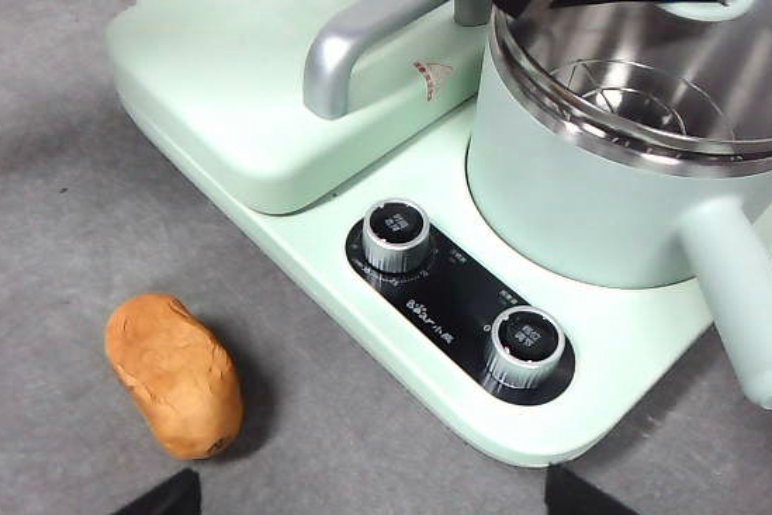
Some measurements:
The left/right gap between the gripper fingers and the potato measures 0.097 metres to the left.
The off-center distance of the pot handle located at (762, 322) from the gripper centerline is 0.143 metres to the right.
Only counting the approach direction, the potato is forward of the fingertip plane by 0.175 metres.
